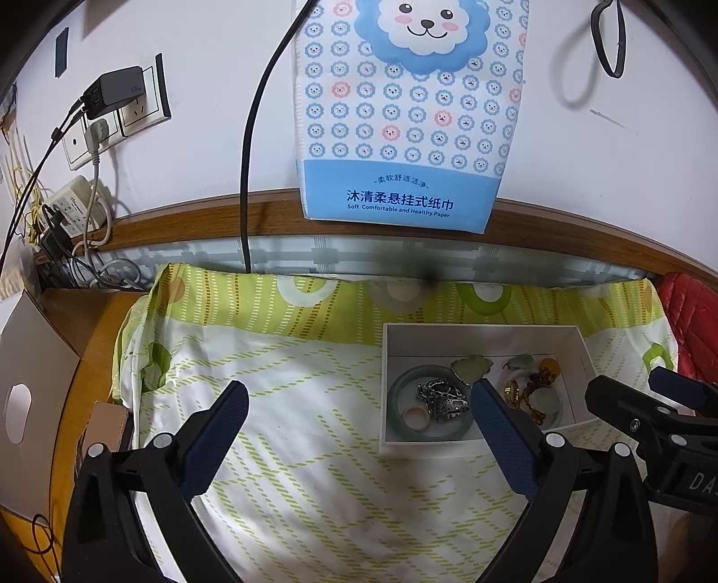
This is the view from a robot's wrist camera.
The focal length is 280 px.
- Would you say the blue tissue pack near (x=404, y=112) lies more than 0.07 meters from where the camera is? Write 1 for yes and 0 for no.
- 1
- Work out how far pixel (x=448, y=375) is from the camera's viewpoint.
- 0.213 meters
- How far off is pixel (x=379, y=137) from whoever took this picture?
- 0.154 meters
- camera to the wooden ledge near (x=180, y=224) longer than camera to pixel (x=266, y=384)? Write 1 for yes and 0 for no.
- 1
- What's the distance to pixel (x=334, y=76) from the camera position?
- 0.123 meters
